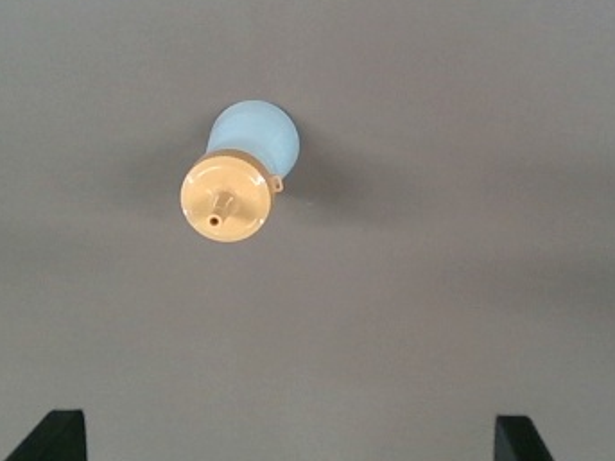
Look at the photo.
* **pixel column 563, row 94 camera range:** 52 centimeters
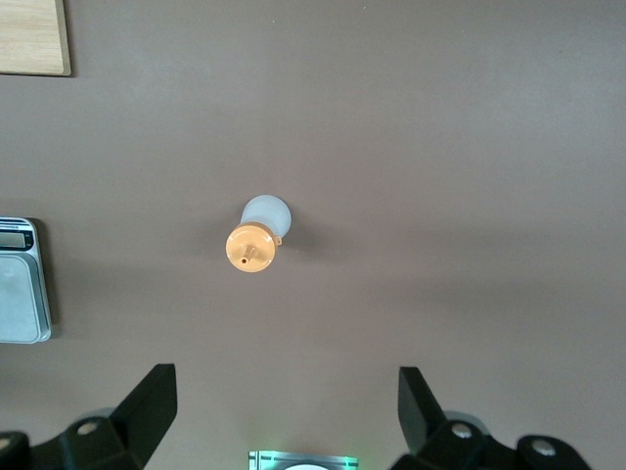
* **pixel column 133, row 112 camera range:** 53 centimeters
